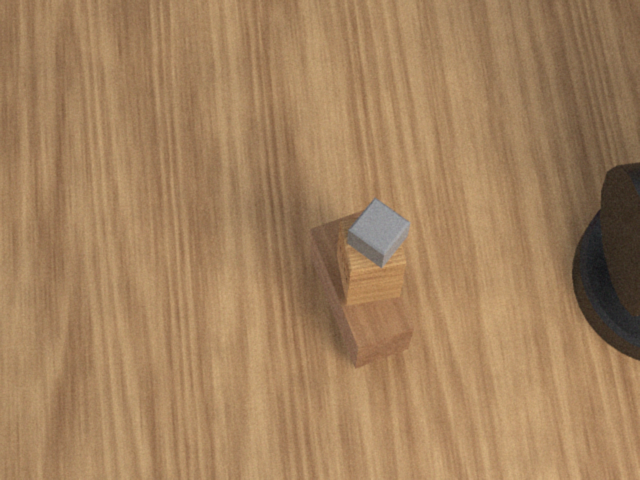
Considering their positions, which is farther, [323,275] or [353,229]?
[323,275]

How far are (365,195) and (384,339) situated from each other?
0.468 ft

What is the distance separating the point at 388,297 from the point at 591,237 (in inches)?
6.45

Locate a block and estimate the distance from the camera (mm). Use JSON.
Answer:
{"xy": [378, 232], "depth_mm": 725}

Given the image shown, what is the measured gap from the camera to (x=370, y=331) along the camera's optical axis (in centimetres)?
80.9

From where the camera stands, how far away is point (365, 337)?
0.81 m

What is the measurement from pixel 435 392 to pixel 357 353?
0.248 ft

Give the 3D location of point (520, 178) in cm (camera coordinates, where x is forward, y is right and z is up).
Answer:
(91.4, 15.6, 4.8)

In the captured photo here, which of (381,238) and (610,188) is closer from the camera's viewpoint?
(381,238)

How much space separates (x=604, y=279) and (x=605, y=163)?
11.4cm

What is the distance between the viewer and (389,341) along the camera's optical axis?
0.82 metres

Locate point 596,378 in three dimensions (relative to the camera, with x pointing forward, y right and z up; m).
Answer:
(0.860, 0.203, -0.102)

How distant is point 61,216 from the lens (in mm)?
901

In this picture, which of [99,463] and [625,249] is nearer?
[625,249]

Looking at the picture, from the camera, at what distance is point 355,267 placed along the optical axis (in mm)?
747

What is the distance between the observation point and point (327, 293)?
868 millimetres

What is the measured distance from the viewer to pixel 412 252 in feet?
2.93

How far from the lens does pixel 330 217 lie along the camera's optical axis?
90.2 centimetres
